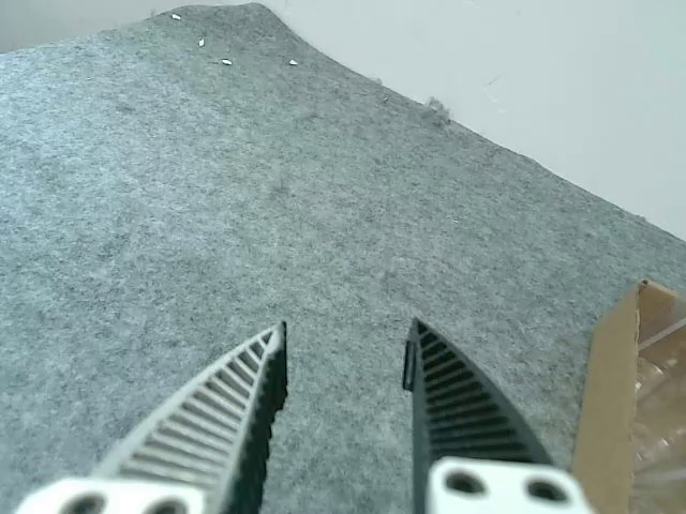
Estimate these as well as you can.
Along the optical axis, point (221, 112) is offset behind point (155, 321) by 0.159 meters.
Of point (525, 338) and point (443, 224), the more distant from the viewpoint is point (443, 224).
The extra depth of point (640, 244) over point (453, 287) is 0.105 meters.
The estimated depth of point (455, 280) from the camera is 0.360 meters.
